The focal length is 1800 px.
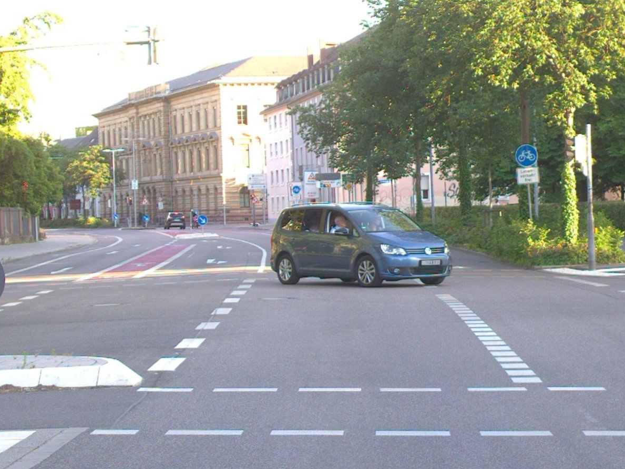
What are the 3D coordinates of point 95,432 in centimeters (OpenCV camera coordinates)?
(-146, 133, 1222)

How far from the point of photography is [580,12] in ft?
137

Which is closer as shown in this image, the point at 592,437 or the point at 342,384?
the point at 592,437

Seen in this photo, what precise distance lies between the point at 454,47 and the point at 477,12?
3571mm

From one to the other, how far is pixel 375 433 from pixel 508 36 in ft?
103

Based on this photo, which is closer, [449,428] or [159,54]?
[449,428]

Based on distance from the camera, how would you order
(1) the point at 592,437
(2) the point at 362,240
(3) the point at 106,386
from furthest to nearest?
(2) the point at 362,240
(3) the point at 106,386
(1) the point at 592,437

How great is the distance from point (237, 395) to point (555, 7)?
29187mm

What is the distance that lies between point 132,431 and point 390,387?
3.71 metres

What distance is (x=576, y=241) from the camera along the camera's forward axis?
43834 millimetres

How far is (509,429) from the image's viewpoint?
12458 millimetres

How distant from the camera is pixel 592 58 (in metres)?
42.9

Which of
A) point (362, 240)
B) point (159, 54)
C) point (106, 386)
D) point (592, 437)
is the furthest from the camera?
point (159, 54)

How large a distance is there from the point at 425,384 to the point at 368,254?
18.6 meters

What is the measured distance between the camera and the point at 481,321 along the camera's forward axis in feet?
77.3

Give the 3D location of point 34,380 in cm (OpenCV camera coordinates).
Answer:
(-239, 124, 1560)

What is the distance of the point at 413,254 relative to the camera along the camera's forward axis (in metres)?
33.9

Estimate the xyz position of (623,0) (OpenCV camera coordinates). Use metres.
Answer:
(7.12, -5.31, 40.94)

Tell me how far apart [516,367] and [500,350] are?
1.98m

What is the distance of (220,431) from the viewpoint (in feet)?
40.9

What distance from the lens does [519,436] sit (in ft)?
39.6

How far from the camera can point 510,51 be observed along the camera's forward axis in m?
40.9
